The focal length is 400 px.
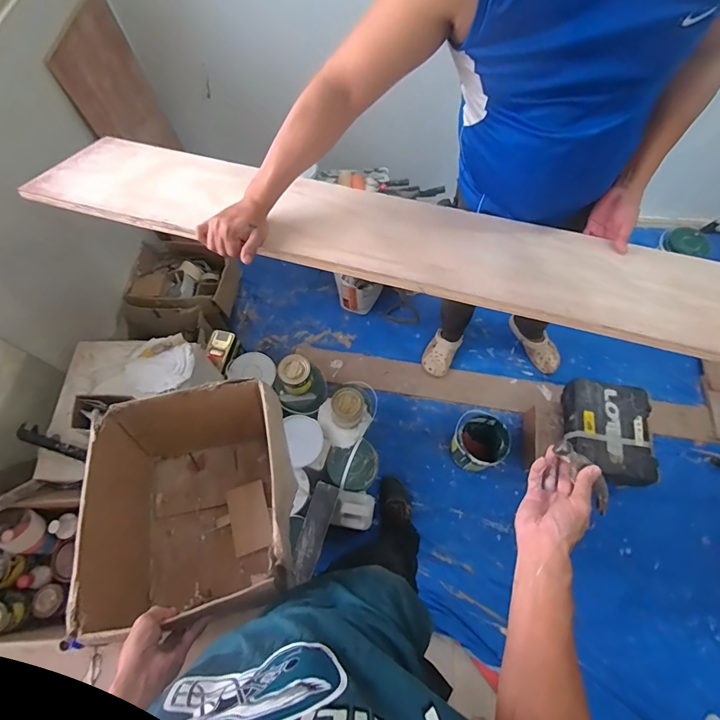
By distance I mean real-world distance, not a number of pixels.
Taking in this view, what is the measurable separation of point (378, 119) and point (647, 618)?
7.103 feet

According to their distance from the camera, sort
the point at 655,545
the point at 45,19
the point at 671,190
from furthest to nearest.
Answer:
the point at 671,190
the point at 655,545
the point at 45,19

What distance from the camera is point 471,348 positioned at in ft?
5.699

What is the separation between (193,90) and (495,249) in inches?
54.90

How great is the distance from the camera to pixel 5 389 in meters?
1.105

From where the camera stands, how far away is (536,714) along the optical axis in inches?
14.94

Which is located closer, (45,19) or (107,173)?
(107,173)

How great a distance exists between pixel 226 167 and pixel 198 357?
543mm

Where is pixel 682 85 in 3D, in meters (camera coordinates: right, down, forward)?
(0.566, -0.481, 0.706)

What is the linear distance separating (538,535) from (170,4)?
1.826m

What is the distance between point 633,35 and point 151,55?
4.947 ft

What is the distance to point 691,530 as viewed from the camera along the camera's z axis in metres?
1.515

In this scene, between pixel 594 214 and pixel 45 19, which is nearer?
pixel 594 214

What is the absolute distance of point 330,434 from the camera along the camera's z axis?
53.96 inches

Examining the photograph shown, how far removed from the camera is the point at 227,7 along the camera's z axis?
1.385 metres

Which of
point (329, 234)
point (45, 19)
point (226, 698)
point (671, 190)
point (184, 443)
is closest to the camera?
point (226, 698)

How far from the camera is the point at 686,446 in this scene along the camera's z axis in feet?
5.171

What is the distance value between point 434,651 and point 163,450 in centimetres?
111.3

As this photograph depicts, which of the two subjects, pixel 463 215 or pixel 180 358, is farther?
pixel 180 358

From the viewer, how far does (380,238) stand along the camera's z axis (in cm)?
79.9

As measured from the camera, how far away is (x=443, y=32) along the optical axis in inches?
23.56

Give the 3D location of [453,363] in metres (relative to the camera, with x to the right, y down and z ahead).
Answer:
(0.401, 0.013, 1.735)

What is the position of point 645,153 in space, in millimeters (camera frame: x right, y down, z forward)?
(556, -403, 783)
